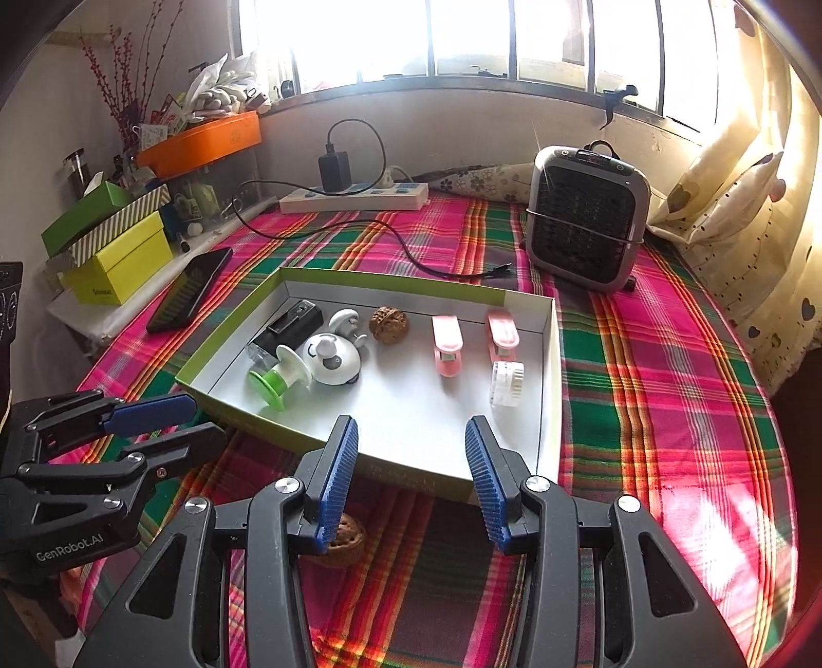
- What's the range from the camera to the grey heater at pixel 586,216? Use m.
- The grey heater at pixel 586,216 sits about 0.238m away.
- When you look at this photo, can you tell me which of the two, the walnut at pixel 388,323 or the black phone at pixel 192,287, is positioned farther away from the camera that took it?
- Probably the black phone.
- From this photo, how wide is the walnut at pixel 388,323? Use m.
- Looks like 0.028m.
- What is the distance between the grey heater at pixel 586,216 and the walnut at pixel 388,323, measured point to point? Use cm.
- The distance is about 20.4cm.
